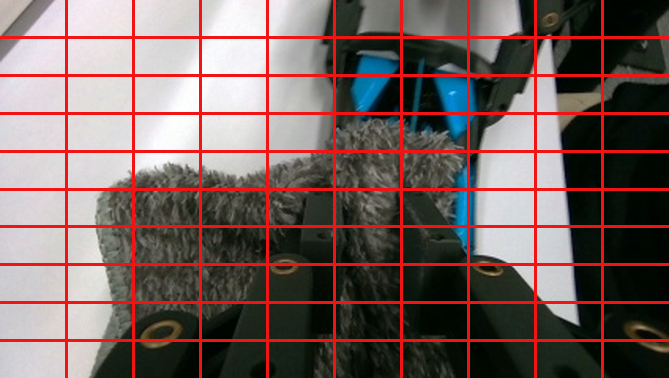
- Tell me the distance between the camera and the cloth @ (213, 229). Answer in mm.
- 90 mm.
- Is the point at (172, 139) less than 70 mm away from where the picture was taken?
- No.
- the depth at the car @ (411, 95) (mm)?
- 152 mm.
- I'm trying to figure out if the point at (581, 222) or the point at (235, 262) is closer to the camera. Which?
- The point at (235, 262).
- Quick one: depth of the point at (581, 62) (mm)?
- 419 mm.
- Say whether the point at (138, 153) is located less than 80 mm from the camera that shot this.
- No.
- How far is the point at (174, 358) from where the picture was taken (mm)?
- 49 mm.
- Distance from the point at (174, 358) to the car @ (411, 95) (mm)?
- 135 mm.
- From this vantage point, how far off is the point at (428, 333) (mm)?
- 72 mm.
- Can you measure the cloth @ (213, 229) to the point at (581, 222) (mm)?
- 253 mm.
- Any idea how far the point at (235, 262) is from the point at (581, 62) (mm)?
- 499 mm.
